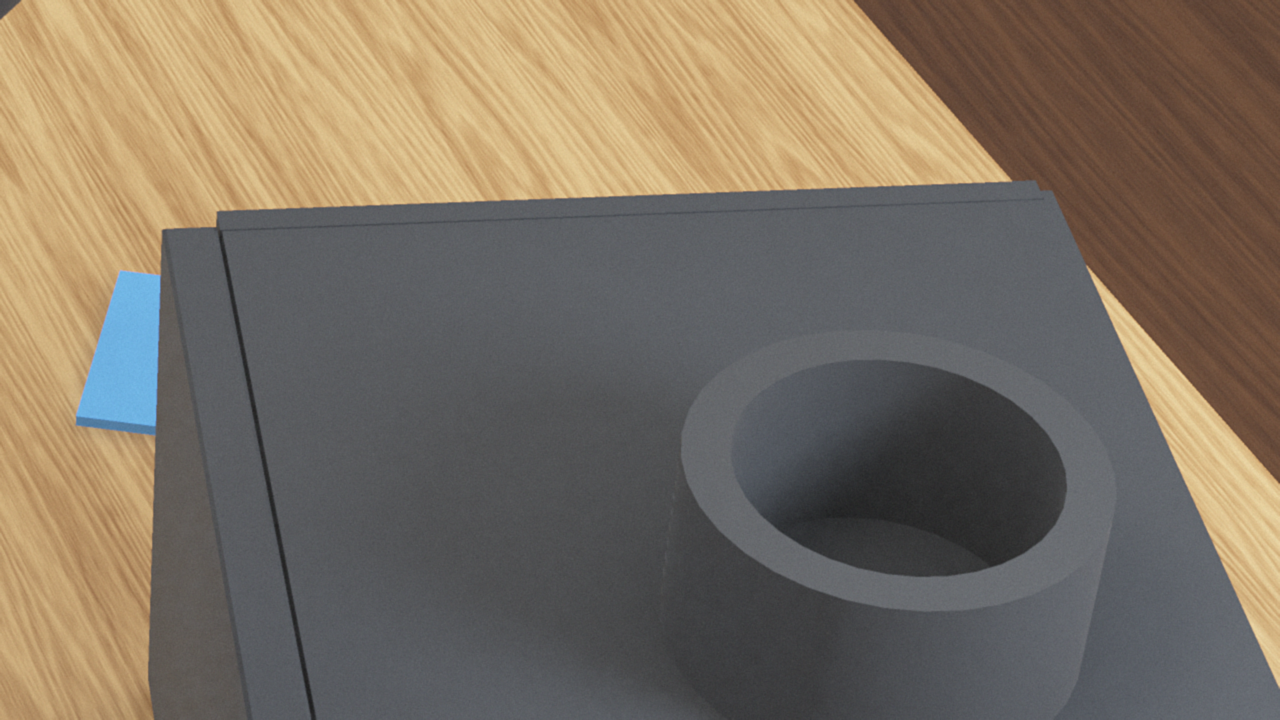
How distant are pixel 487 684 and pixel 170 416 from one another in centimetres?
16.0

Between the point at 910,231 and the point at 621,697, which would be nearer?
the point at 621,697

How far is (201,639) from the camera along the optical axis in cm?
99.4

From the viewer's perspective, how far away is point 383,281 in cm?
103.4

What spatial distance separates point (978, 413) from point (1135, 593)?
6.0 centimetres

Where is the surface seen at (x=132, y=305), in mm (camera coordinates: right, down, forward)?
(-157, -17, 1269)

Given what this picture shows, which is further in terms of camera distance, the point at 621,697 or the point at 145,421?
the point at 145,421

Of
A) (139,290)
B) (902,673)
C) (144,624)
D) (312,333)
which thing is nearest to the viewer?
(902,673)

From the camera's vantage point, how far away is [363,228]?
1.05m

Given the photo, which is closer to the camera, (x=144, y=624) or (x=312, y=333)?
(x=312, y=333)

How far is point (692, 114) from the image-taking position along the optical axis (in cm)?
138.6

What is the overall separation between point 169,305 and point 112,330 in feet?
0.75

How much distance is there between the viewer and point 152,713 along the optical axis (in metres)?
1.13

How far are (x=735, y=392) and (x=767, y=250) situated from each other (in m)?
0.13

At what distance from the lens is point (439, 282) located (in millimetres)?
1036

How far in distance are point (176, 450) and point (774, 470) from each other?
16.5 centimetres

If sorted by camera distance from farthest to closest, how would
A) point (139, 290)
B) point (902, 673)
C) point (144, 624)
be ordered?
1. point (139, 290)
2. point (144, 624)
3. point (902, 673)

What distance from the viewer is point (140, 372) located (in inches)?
48.95

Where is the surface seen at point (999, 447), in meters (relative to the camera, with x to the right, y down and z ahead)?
(0.083, 0.020, 0.952)

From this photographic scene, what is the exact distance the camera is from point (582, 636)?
937mm

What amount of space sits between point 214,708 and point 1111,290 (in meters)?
1.81

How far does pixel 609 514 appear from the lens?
97.2 cm

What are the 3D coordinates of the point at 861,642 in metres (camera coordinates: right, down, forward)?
(0.048, 0.061, 0.888)
